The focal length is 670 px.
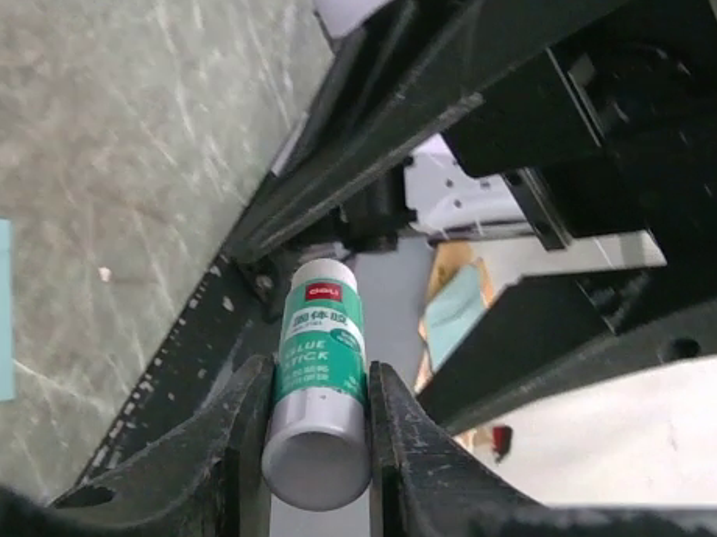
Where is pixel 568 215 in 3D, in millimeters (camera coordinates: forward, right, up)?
(219, 68, 17)

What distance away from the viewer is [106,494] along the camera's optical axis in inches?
2.95

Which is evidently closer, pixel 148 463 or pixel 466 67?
pixel 148 463

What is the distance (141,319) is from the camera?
502mm

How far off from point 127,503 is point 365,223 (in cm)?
50.1

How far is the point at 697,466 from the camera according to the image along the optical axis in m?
1.708

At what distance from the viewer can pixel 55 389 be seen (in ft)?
1.417

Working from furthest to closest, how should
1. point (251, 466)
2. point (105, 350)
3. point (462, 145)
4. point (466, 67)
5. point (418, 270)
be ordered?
1. point (418, 270)
2. point (105, 350)
3. point (462, 145)
4. point (466, 67)
5. point (251, 466)

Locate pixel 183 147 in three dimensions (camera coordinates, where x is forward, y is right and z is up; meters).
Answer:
(0.559, -0.145, 0.100)

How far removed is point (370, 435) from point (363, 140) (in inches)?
2.65

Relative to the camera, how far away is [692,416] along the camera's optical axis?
1555 millimetres

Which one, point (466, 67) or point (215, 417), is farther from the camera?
point (466, 67)

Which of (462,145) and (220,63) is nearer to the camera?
(462,145)

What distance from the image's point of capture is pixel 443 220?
1.861ft

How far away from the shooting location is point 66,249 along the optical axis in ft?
1.479

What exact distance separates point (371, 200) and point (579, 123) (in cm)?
39.3

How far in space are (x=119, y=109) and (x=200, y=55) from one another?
116 mm

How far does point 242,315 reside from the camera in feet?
1.974

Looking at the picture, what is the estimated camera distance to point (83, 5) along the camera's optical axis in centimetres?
48.4

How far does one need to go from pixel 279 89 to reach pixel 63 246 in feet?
1.041

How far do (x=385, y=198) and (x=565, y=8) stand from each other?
427 millimetres

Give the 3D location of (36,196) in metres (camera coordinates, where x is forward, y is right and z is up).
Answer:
(0.435, -0.209, 0.046)

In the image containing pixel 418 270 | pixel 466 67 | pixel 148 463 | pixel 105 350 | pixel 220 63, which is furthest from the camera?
pixel 418 270
